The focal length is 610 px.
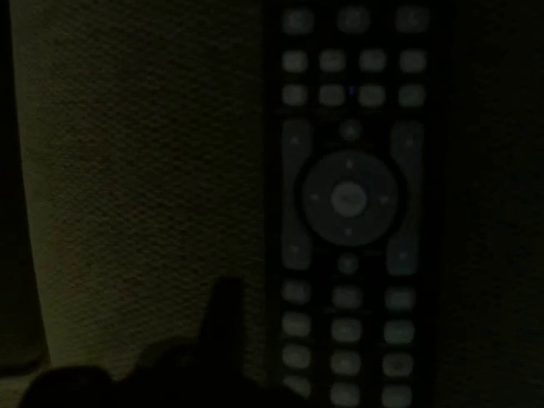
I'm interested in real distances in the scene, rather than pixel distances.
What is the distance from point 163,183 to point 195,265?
1.11 inches

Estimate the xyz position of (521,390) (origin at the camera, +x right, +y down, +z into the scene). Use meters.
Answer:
(0.083, 0.062, 0.199)

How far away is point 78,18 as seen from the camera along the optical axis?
0.199 m

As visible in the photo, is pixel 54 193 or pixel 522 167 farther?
pixel 54 193

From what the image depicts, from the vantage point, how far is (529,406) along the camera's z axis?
20.1 cm

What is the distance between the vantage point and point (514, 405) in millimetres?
200

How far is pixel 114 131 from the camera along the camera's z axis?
19.9 centimetres

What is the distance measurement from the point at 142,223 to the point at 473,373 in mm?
119

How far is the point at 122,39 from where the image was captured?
0.191 metres

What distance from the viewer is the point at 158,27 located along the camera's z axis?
0.610ft

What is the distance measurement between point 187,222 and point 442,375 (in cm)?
9.7

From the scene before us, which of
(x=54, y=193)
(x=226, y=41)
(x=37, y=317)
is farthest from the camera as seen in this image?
(x=37, y=317)

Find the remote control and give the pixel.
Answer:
(348, 199)

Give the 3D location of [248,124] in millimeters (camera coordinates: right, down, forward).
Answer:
(-7, -24, 185)

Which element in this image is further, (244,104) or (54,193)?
(54,193)

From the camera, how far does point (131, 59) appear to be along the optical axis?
0.629ft

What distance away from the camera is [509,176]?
186 mm

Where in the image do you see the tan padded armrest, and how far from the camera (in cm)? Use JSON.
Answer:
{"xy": [133, 104], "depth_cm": 19.4}

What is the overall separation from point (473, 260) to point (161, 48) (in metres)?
0.117
